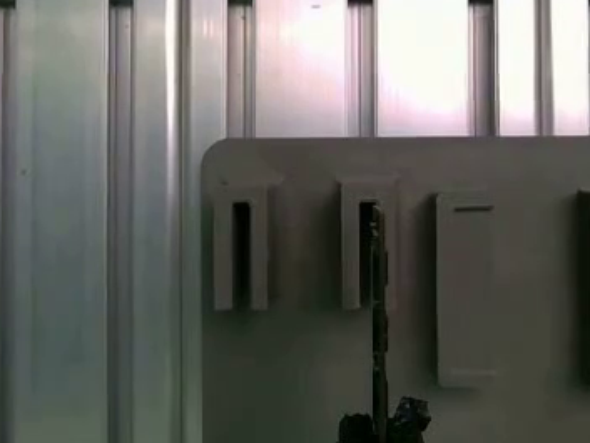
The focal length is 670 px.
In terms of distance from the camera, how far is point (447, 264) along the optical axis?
0.198 metres

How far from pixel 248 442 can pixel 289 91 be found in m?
0.113

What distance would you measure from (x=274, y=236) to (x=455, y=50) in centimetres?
8.4

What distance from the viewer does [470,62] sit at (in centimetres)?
21.2

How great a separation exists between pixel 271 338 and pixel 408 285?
46 mm

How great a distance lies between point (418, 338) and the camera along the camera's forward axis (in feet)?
0.691

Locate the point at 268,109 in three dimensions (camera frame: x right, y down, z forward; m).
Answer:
(-0.008, -0.037, 0.214)

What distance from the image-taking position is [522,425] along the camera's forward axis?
0.691 ft

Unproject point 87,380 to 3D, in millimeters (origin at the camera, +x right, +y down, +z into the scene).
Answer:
(-67, 51, 224)

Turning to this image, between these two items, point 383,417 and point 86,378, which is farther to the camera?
point 86,378

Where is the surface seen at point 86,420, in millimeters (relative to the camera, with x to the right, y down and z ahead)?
(-67, 64, 225)

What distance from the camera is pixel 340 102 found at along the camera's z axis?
0.213 metres

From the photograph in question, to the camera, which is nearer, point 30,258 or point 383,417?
point 383,417

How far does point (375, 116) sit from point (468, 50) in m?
0.038

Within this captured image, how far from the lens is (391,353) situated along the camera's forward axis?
0.212 m

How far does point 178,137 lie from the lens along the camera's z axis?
218 millimetres

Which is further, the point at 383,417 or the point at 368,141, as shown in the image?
the point at 368,141

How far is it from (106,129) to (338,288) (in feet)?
0.300

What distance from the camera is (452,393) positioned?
21.1 cm

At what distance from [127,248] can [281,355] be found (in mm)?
61

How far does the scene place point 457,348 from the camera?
0.655 ft
